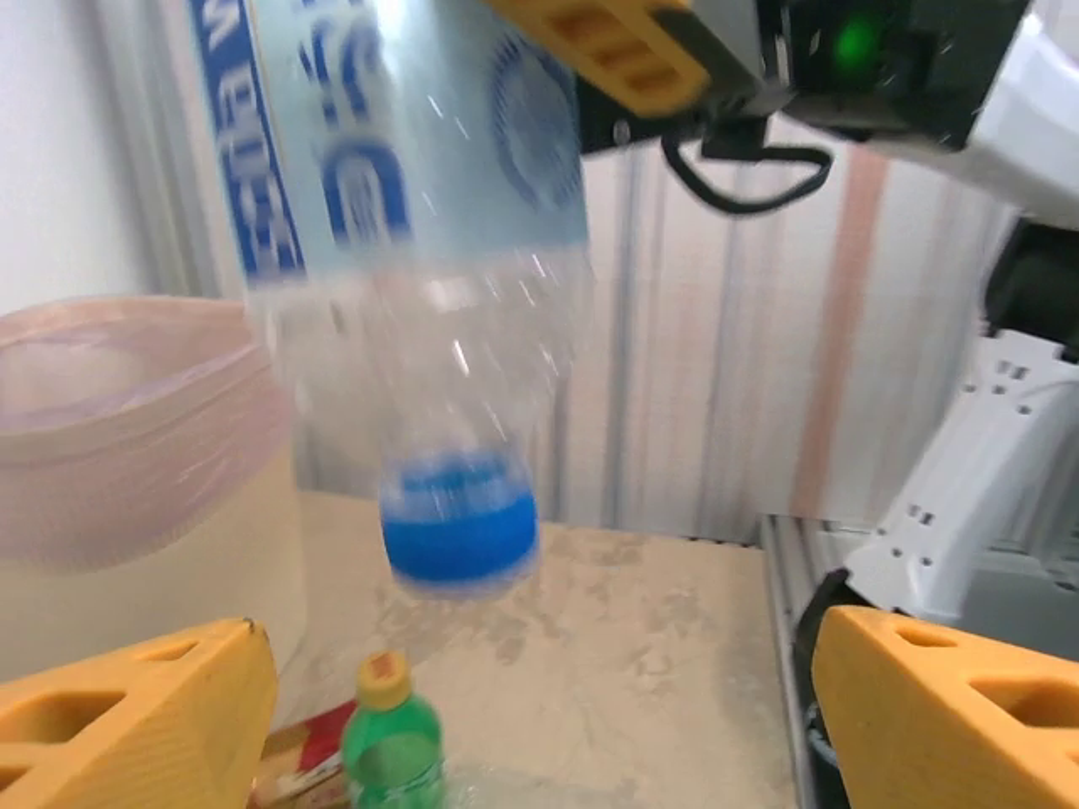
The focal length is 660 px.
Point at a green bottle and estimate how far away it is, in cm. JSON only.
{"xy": [391, 742], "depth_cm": 38.2}
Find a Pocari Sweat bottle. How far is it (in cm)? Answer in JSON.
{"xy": [410, 219], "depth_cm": 10.2}
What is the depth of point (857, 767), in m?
0.083
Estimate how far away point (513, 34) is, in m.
0.114
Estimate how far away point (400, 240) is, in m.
0.103
